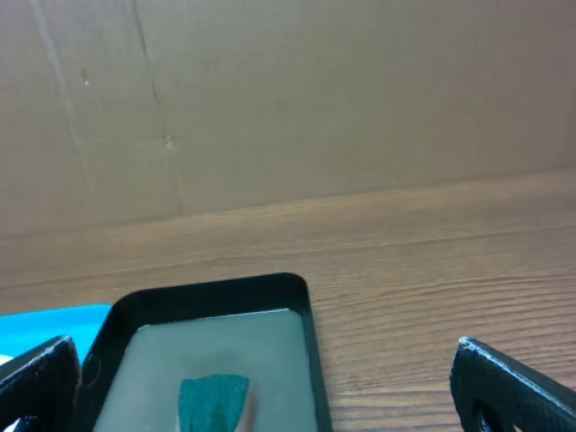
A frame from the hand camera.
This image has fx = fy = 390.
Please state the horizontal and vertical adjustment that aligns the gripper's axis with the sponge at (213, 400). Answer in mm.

Aligning the claw with the sponge at (213, 400) in the gripper frame takes 35 mm to the left and 156 mm down.

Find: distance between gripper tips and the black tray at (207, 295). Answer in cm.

Roughly 29.7 cm.

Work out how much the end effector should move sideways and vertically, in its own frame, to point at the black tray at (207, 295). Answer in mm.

Shift 57 mm to the left and 160 mm down.

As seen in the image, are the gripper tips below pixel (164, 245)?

Yes.

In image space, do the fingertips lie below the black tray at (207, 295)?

Yes.

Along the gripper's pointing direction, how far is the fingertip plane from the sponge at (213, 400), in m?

0.118 m forward.

